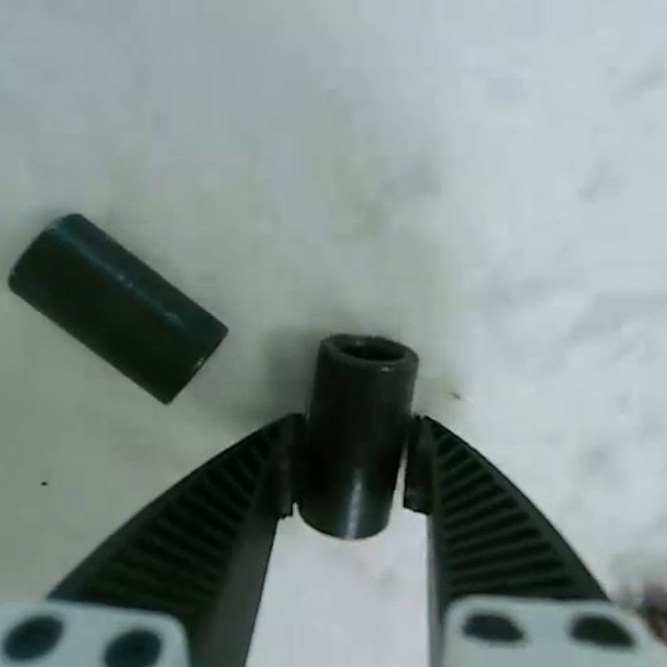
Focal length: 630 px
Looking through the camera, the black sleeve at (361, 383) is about 11.7cm away.
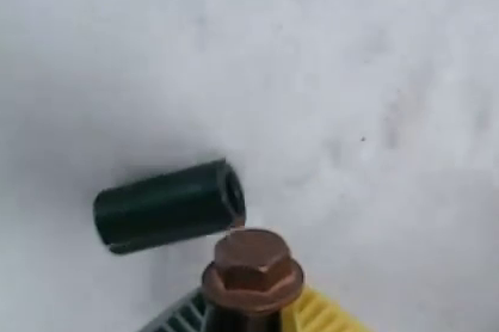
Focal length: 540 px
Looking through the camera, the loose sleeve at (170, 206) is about 13.4cm away.
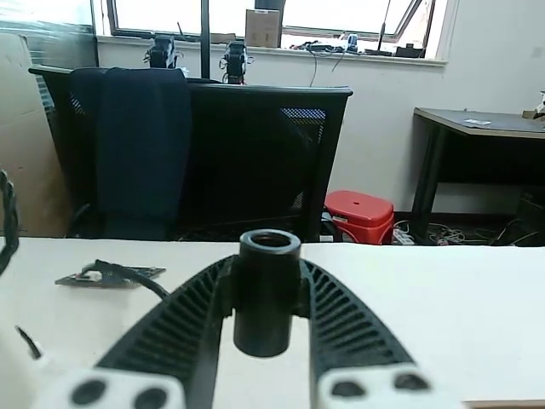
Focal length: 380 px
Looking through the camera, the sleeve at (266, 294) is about 12.5cm away.
